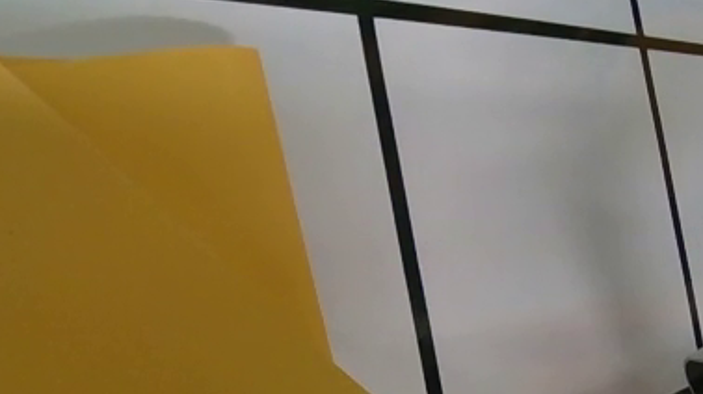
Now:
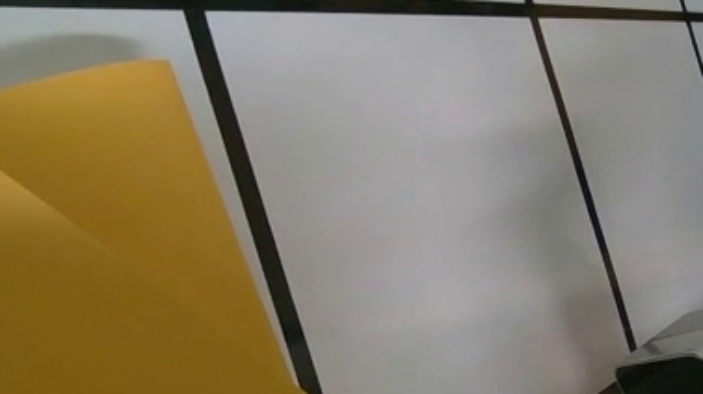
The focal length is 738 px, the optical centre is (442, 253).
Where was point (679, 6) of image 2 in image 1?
out of view
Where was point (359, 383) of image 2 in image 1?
[457, 363]
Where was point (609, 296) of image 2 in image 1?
[685, 318]
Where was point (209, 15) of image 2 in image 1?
[363, 19]
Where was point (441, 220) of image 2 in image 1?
[542, 226]
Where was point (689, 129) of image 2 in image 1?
out of view
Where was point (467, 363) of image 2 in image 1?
[552, 360]
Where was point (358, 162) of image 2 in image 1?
[475, 164]
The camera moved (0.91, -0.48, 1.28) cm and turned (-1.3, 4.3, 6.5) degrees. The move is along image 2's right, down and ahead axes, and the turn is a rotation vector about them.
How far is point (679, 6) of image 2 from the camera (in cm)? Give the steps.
Same point in image 1: out of view, so can't triangulate
Depth ≈ 26.5 cm
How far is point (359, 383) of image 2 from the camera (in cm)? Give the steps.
Same point in image 1: (457, 363)
Lens distortion: small
With the camera's turn undone = (457, 363) rotated by (1.3, -4.3, -6.5) degrees = (413, 347)
Disparity in x = 413 - 359 = 54 px
Pixels from centre = 413 - 442 = -29 px
Depth = (focal length · move right - pixels from centre · move ahead) / disparity = (738 · 0.91 - (-29) · 1.28) / 54 = (671.58 - (-37.12)) / 54 = 708.7 / 54 = 13.1 cm
